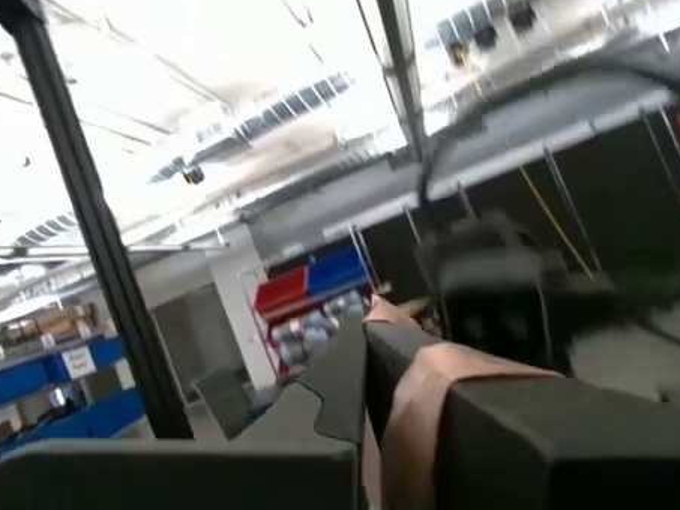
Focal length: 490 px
Is it the case that point [114, 33] is closer to the camera than point [156, 209]? Yes.
what depth is point [117, 110] at
In m, please. Round it. Leave out the unit. 3.4
Tell me: point [530, 254] or point [379, 170], which is nearer the camera? point [530, 254]
What's the range from the camera to point [60, 201] (m)? Round it. Leave out the unit. 4.1
I want to know how far point [117, 110] is from point [530, 254]. In m, please. Round it. Leave out the unit. 3.7
